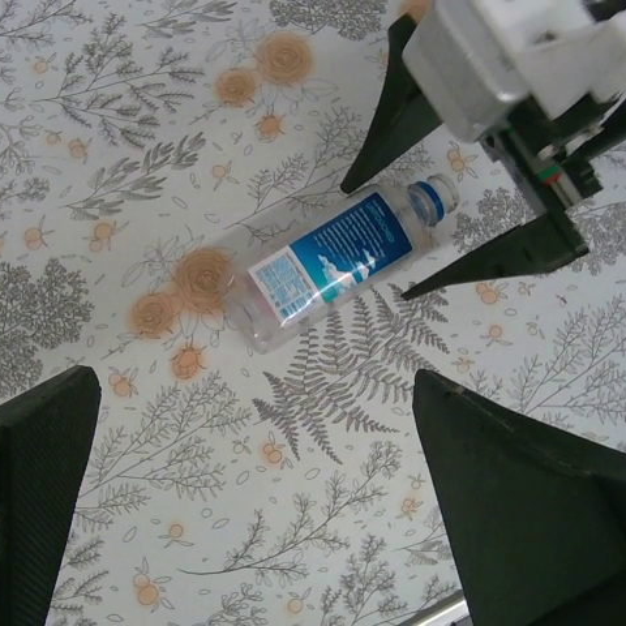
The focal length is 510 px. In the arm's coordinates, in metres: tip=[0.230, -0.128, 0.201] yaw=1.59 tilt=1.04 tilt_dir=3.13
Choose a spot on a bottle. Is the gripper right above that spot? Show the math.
Bottle: at (282, 287)
Spot straight below the gripper: (245, 390)
Offset right in the image ≈ 0.020 m
Offset up in the image ≈ 0.057 m
Image right, in the arm's axes = (cos(yaw), sin(yaw)) = (cos(1.59), sin(1.59)) = (-0.019, 1.000)
Image up, in the arm's axes = (-sin(yaw), cos(yaw)) = (-1.000, -0.019)
Move = offset right × image right + offset up × image up = 0.020 × (-0.019, 1.000) + 0.057 × (-1.000, -0.019) = (-0.057, 0.019) m
Goal = tip + move = (0.230, -0.128) + (-0.057, 0.019) = (0.173, -0.109) m
Distance to move = √((-0.057)² + 0.019²) = 0.060 m
Lined up (within 0.02 m)? 0.060 ≥ 0.02, so no
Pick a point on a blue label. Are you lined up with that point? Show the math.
Blue label: at (360, 241)
Spot straight below the gripper: (245, 390)
Offset right in the image ≈ 0.066 m
Offset up in the image ≈ 0.084 m
Image right, in the arm's axes = (cos(yaw), sin(yaw)) = (cos(1.59), sin(1.59)) = (-0.019, 1.000)
Image up, in the arm's axes = (-sin(yaw), cos(yaw)) = (-1.000, -0.019)
Move = offset right × image right + offset up × image up = 0.066 × (-0.019, 1.000) + 0.084 × (-1.000, -0.019) = (-0.085, 0.064) m
Goal = tip + move = (0.230, -0.128) + (-0.085, 0.064) = (0.145, -0.064) m
Distance to move = √((-0.085)² + 0.064²) = 0.106 m
Lined up (within 0.02 m)? 0.106 ≥ 0.02, so no
